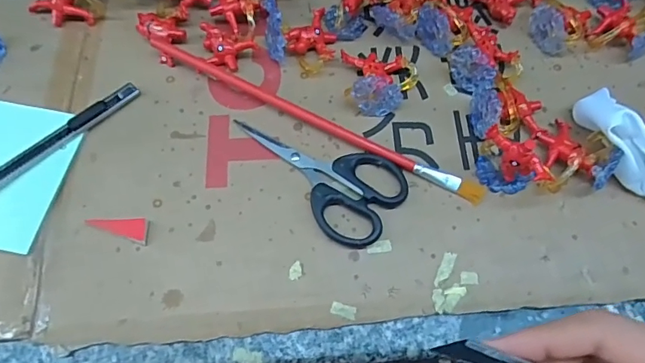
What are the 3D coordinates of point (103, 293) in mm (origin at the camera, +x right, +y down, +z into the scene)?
(-132, 68, 294)

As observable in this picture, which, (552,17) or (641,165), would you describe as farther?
(552,17)

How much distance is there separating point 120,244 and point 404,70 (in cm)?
23.4

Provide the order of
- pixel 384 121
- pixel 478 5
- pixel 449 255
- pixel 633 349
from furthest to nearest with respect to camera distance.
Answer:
pixel 478 5 → pixel 384 121 → pixel 449 255 → pixel 633 349

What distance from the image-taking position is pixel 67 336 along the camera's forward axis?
288 mm

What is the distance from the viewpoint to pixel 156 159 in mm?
333

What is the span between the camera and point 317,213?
309 mm

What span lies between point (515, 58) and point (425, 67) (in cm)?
6.8

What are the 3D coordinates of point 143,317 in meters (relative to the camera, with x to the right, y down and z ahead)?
(-0.106, 0.081, 0.289)

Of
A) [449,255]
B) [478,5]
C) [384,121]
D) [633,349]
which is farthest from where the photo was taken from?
[478,5]

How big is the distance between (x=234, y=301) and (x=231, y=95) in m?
0.151

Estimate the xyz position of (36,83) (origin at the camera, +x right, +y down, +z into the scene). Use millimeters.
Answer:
(-210, -72, 360)

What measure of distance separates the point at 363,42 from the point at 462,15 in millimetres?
82

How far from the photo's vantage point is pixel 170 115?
0.348m

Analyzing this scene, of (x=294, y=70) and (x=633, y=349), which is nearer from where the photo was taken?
(x=633, y=349)

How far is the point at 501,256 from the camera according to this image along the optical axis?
304 mm

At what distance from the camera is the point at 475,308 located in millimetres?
294

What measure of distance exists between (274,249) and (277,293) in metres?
0.028

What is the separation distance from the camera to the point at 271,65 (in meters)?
0.369

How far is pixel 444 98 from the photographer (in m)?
0.356

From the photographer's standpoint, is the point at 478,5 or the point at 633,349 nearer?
the point at 633,349

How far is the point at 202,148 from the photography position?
33.8 cm

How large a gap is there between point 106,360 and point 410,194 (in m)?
0.214
